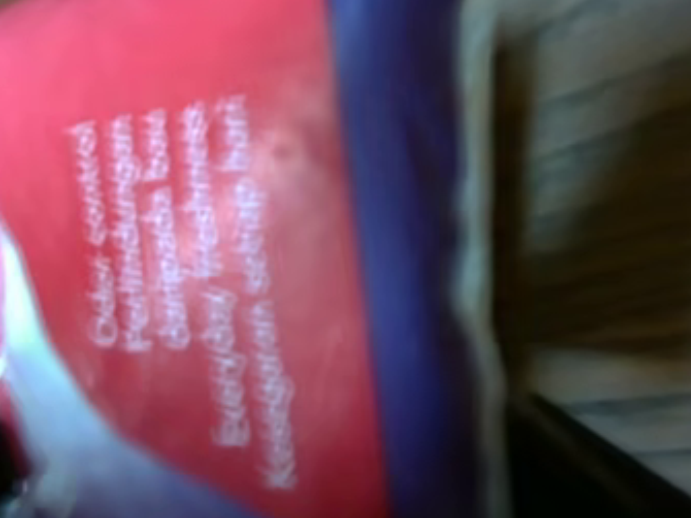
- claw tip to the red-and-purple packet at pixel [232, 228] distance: 42 mm
